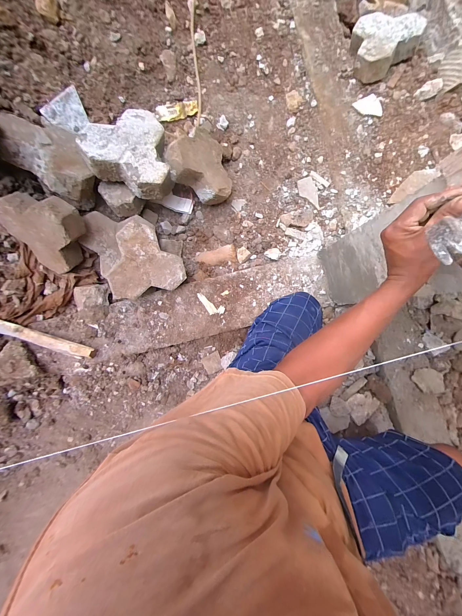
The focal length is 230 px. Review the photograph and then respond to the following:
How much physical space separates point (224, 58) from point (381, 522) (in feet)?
4.156

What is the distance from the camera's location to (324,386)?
1.085ft

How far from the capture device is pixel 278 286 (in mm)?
725

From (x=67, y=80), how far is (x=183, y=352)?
85.3 centimetres

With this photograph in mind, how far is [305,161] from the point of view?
0.780m

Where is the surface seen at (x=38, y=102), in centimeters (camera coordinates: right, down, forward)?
(-51.7, -55.2, 62.5)

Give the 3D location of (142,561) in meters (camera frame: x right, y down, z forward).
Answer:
(-0.049, 0.140, 0.128)

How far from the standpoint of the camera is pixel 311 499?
311mm

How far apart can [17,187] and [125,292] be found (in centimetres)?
39.2

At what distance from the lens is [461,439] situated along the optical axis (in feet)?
2.418

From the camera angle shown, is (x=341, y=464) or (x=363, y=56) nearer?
(x=341, y=464)

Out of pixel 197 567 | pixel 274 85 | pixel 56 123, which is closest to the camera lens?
pixel 197 567

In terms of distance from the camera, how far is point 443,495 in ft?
1.447

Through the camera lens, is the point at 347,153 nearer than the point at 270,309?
No

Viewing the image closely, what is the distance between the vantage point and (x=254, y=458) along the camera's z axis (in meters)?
0.216

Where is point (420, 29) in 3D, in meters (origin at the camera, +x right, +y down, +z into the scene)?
(0.570, -0.838, 0.702)

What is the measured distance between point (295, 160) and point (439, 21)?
642 mm

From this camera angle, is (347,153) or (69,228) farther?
(347,153)

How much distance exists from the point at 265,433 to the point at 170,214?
690 millimetres

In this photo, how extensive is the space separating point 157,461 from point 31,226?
648 mm

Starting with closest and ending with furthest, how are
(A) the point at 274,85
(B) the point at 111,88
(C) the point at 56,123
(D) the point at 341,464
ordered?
(D) the point at 341,464 → (C) the point at 56,123 → (B) the point at 111,88 → (A) the point at 274,85

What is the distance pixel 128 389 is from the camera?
28.85 inches

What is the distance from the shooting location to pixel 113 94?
70.2 cm
